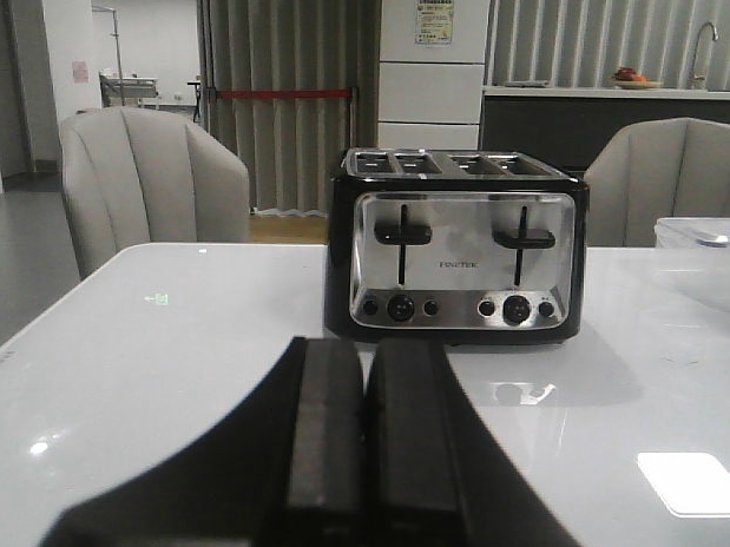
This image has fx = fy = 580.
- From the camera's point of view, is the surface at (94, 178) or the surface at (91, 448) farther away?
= surface at (94, 178)
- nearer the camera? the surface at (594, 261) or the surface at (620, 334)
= surface at (620, 334)
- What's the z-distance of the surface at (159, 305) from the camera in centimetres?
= 69.6
